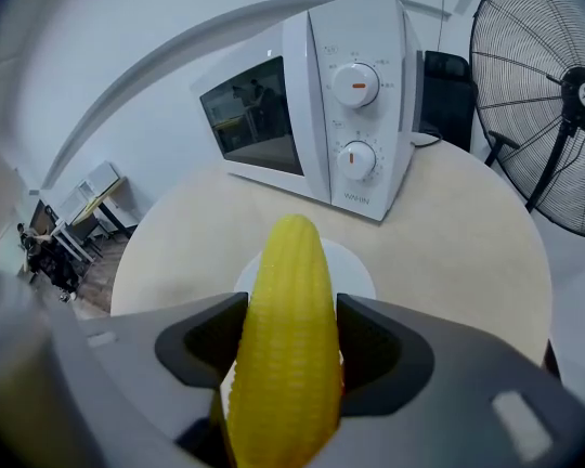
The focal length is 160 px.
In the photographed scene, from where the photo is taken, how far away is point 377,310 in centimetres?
6.4

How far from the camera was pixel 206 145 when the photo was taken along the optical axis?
113.3cm

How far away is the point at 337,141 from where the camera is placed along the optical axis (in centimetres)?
16.2

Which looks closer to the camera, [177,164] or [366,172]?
[366,172]

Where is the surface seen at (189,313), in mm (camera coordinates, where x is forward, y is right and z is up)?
(56, -41, -33)

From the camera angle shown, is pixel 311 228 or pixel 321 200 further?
pixel 321 200

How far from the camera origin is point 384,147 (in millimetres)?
137

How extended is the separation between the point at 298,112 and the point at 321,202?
156 millimetres

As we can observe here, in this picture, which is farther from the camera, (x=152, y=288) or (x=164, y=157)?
(x=164, y=157)

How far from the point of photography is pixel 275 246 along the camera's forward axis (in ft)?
0.329

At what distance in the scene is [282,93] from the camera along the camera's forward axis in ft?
0.525

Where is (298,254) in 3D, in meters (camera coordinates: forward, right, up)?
(0.096, 0.003, -0.012)

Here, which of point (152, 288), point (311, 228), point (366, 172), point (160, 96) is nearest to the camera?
point (311, 228)

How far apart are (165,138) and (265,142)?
146.7cm

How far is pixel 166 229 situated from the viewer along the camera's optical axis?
1.078 feet

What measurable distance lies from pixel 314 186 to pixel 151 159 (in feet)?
5.893

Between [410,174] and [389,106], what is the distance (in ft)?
0.794

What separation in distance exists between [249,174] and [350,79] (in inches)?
11.79

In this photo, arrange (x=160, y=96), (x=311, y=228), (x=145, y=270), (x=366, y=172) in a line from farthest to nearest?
1. (x=160, y=96)
2. (x=145, y=270)
3. (x=366, y=172)
4. (x=311, y=228)

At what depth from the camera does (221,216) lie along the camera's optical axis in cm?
31.5

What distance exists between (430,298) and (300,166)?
24.3 centimetres

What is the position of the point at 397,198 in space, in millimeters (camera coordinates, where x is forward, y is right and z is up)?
(249, 180, 58)

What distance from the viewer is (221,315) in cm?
6.4
